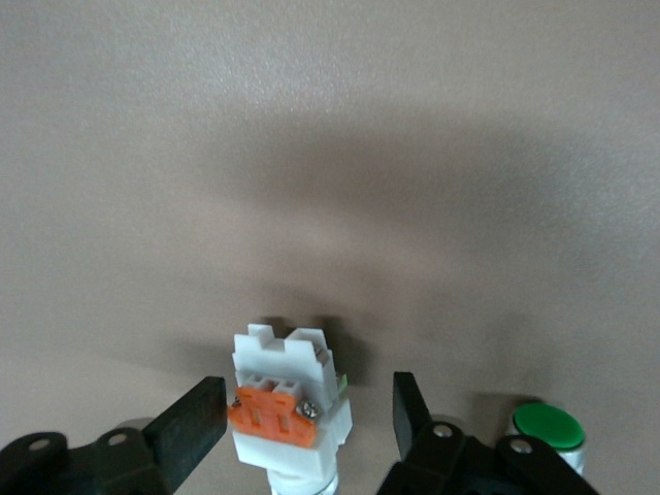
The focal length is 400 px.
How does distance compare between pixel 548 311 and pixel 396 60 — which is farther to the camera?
pixel 548 311

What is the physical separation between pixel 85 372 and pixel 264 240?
0.347 feet

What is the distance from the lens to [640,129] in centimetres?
13.7

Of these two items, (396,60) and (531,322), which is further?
(531,322)

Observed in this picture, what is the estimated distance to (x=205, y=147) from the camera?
0.147 m

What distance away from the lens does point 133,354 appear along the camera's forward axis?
0.174 meters

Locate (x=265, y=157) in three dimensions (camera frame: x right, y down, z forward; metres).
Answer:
(-0.025, -0.035, 0.147)

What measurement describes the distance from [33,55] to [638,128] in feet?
0.700

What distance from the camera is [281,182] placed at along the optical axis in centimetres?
14.9

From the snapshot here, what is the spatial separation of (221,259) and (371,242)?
2.36 inches

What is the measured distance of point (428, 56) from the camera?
0.439 feet

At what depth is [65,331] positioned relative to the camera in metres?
0.173

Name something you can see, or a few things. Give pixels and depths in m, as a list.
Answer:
- red button [284, 413]: 0.140 m

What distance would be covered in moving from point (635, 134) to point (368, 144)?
92 mm

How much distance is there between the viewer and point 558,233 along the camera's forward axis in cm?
14.9

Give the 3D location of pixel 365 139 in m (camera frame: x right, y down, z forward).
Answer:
(0.012, -0.040, 0.143)

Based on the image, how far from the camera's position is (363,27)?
0.132 meters
